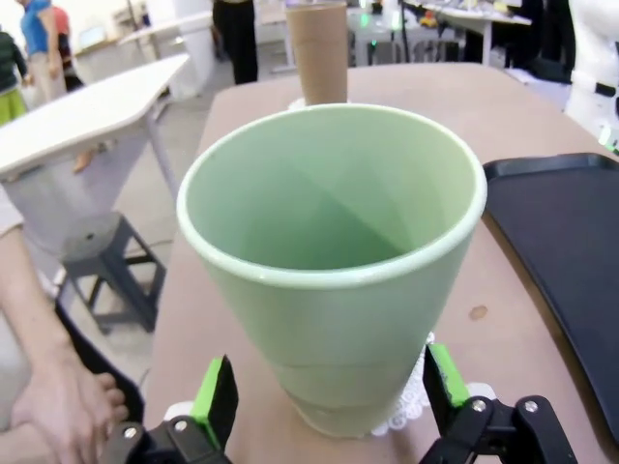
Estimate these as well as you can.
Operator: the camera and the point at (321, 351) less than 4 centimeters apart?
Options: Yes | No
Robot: No
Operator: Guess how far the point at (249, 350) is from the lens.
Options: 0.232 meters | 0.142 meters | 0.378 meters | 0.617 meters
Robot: 0.232 meters
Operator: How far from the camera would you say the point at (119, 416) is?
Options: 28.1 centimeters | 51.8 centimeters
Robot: 28.1 centimeters
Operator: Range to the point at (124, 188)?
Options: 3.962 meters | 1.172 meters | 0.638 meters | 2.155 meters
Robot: 2.155 meters
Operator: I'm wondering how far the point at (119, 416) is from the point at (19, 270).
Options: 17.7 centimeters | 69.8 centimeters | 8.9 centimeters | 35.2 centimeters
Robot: 17.7 centimeters
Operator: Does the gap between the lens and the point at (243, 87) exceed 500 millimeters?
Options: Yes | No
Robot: Yes
